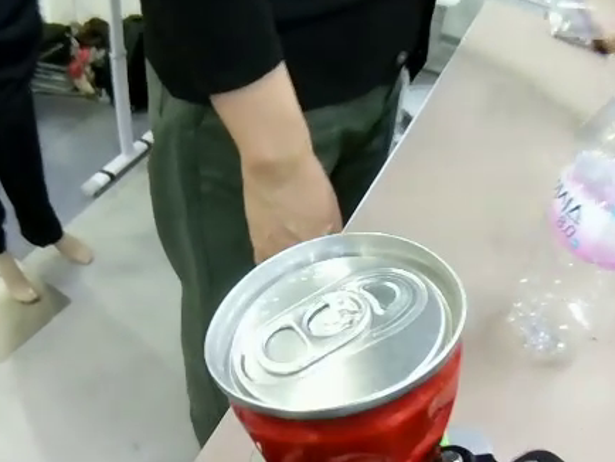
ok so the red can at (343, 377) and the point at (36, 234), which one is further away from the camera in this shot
point at (36, 234)

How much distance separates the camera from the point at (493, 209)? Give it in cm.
36.7

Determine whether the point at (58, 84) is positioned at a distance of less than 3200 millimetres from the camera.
Yes.

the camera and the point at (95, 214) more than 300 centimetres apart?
No.

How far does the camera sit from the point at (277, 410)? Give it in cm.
8.2

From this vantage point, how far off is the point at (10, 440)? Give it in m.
0.996

